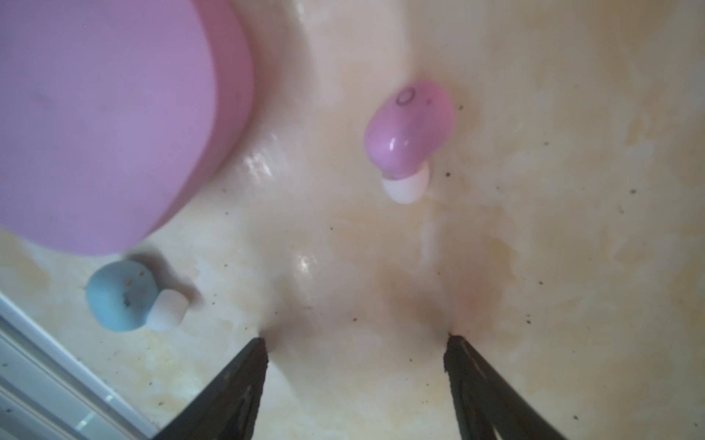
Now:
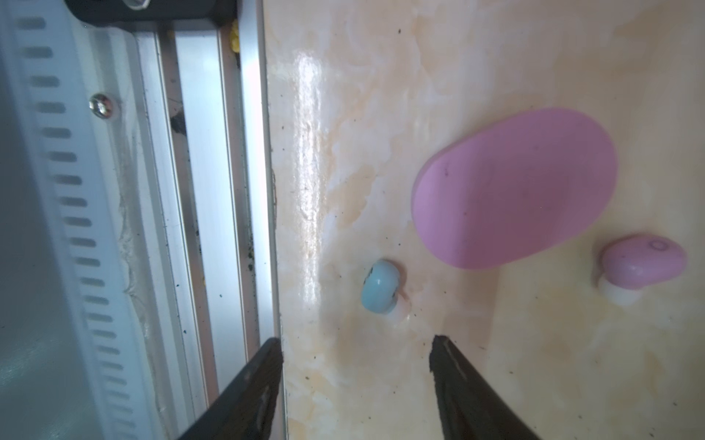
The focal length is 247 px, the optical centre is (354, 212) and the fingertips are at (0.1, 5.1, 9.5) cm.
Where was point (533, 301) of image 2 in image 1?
[330, 234]
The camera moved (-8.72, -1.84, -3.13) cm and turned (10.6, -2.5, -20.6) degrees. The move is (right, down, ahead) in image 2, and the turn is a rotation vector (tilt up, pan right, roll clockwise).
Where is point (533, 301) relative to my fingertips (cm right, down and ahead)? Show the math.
In image 1: (330, 234)
Lens distortion: small
With the camera's turn undone = (330, 234) rotated by (-10.6, 2.5, 20.6) degrees = (325, 272)
Disparity in x = 325 - 533 = -208 px
Pixels from centre = 325 - 354 = -29 px
Depth = (focal length * move right - pixels from centre * move ahead) / disparity = (247 * (-8.72) - (-29) * (-3.13)) / (-208) = (-2153.84 - 90.77) / (-208) = -2244.61 / (-208) = 10.8 cm
Right of the camera ≈ 7.8 cm
Down from the camera ≈ 3.7 cm
From the fingertips = (right, down, depth) - fingertips = (7.8, 3.7, 10.8) - (0.1, 5.1, 9.5) = (7.7, -1.4, 1.3) cm
Is that point where the fingertips would close? no
